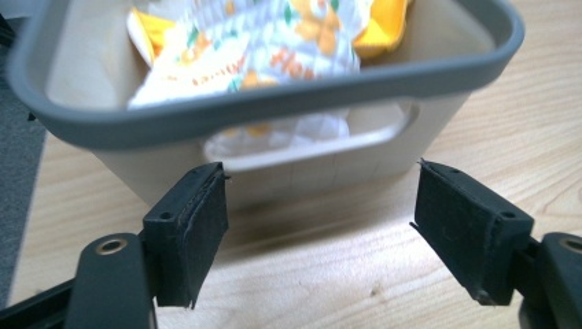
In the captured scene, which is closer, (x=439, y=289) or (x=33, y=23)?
(x=33, y=23)

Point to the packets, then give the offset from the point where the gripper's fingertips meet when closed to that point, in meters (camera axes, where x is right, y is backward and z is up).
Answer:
(268, 47), offset (-0.019, -0.008, 0.055)

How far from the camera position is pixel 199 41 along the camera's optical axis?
0.177 m

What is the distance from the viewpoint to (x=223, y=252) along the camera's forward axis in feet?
0.510

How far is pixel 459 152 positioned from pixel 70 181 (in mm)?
245

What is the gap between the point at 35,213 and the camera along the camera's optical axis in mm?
165

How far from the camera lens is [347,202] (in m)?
0.174

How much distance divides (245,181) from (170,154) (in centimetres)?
4.0

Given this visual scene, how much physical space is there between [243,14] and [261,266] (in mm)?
127

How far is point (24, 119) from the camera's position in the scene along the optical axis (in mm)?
974

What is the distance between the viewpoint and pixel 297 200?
173mm

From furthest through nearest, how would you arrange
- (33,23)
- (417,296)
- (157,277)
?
(417,296), (33,23), (157,277)

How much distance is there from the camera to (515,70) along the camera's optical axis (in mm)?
249

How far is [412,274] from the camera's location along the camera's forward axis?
15.1 cm

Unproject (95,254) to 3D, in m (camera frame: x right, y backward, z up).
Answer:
(-0.041, -0.062, -0.019)

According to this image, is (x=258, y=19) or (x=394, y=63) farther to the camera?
(x=394, y=63)

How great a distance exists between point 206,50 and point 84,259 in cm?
12.9

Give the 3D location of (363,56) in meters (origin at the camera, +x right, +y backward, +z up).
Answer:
(0.044, -0.182, 0.066)
